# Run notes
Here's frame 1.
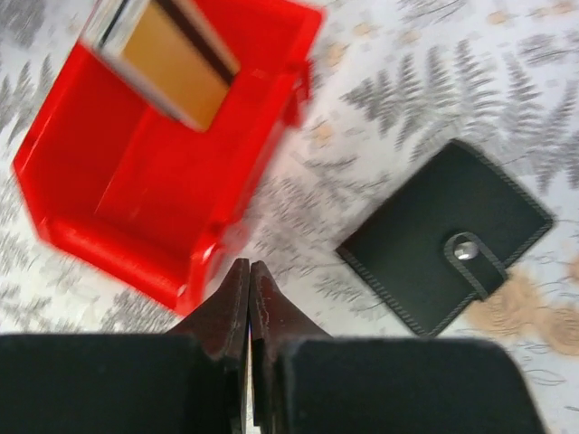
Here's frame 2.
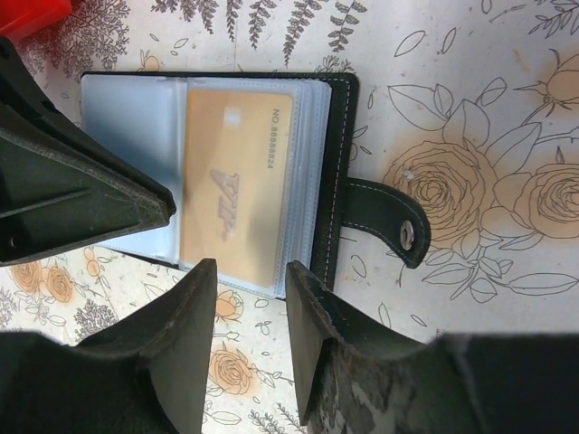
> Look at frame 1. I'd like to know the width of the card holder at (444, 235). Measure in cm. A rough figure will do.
I'd put it at 11 centimeters.
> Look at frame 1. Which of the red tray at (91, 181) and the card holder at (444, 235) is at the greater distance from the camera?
That's the red tray.
